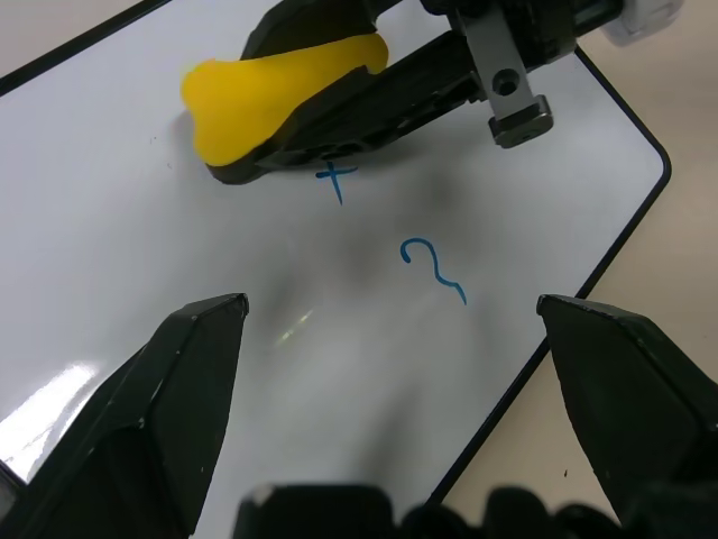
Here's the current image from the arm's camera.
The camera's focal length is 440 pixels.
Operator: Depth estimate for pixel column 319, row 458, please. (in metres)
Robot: 0.149
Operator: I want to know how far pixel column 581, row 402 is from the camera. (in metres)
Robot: 0.087
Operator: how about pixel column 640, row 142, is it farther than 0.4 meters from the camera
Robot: no
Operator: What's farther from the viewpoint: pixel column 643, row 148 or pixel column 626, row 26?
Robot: pixel column 643, row 148
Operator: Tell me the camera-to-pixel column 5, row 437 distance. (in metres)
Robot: 0.122
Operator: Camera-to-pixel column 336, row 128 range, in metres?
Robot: 0.126
